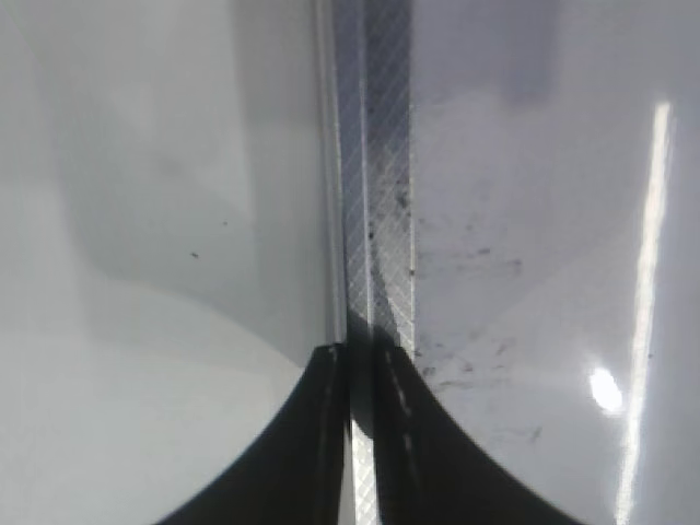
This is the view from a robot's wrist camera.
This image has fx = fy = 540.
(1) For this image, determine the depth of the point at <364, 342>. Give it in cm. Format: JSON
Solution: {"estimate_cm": 12.0}
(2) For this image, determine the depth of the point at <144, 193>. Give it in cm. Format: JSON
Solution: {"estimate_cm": 11.0}
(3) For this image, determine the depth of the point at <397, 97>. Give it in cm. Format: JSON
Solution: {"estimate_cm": 10.8}
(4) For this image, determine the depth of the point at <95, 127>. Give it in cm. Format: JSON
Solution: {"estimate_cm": 10.5}
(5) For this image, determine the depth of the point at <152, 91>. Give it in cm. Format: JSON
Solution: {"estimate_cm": 10.5}
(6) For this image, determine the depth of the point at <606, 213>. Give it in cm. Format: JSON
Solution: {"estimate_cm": 12.4}
